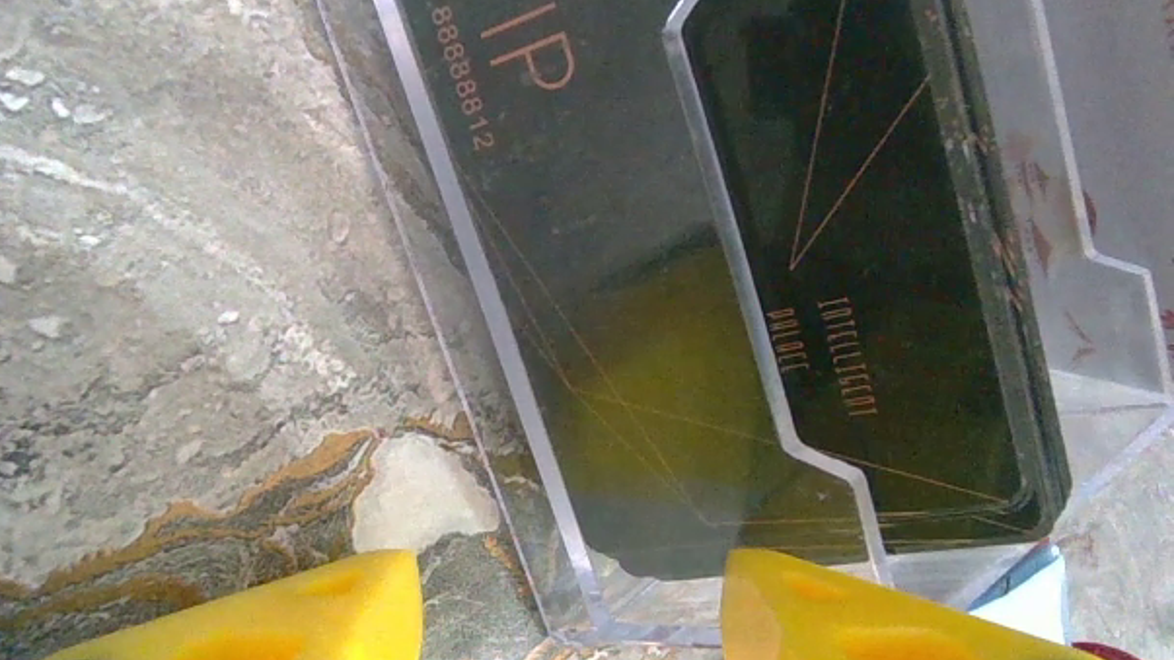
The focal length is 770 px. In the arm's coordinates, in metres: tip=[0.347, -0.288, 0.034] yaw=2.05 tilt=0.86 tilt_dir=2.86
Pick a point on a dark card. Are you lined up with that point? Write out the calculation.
Dark card: at (707, 226)
Where the gripper would land if lowered vertically: (491, 568)
Offset right in the picture ≈ 0.004 m
Offset up in the picture ≈ 0.042 m
Picture right, in the arm's axes = (cos(yaw), sin(yaw)) = (cos(2.05), sin(2.05)) = (-0.461, 0.887)
Picture up, in the arm's axes = (-sin(yaw), cos(yaw)) = (-0.887, -0.461)
Move = offset right × picture right + offset up × picture up = 0.004 × (-0.461, 0.887) + 0.042 × (-0.887, -0.461) = (-0.039, -0.016) m
Target = tip + move = (0.347, -0.288) + (-0.039, -0.016) = (0.308, -0.304) m
Distance to move = √((-0.039)² + (-0.016)²) = 0.042 m
Lined up (within 0.02 m)? 0.042 ≥ 0.02, so no
